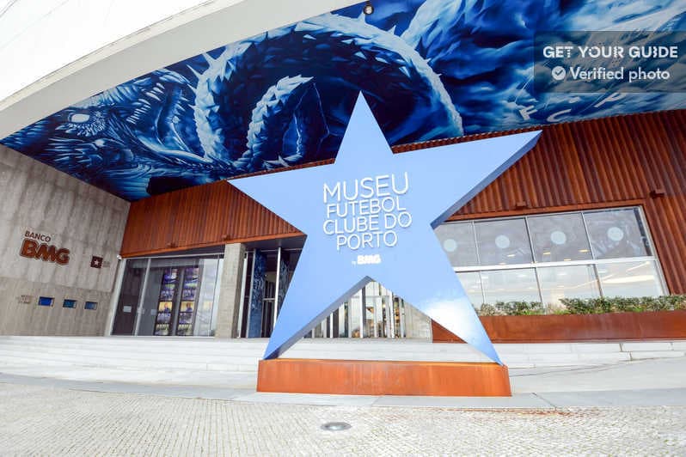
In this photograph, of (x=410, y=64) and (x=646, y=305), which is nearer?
(x=646, y=305)

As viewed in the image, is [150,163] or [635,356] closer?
[635,356]

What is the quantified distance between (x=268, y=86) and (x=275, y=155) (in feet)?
10.7

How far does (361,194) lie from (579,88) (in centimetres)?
846

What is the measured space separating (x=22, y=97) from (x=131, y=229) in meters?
8.93

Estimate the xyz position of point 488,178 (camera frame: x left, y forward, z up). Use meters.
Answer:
(-1.83, 4.01, 0.63)

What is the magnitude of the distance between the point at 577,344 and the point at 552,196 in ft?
17.1

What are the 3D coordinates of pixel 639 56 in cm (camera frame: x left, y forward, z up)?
(-743, 799, 432)

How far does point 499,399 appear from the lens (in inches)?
122

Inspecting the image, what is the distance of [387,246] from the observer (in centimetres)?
408

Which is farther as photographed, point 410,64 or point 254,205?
point 254,205

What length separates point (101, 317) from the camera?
47.1ft

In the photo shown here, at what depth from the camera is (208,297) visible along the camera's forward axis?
1356cm

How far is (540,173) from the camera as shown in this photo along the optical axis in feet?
33.4

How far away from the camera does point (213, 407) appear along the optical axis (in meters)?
3.03

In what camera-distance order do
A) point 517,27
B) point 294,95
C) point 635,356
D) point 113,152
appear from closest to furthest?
point 635,356, point 517,27, point 294,95, point 113,152

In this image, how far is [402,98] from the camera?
9312 millimetres

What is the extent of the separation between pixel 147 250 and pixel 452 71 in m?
14.3

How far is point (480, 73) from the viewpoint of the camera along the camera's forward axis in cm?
847

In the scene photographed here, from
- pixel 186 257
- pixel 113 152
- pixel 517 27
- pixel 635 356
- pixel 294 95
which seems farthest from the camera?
pixel 186 257

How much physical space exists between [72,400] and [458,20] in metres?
9.39

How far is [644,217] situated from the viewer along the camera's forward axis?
30.5ft

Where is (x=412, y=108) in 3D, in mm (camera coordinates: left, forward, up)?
(-2109, 9711, 3655)
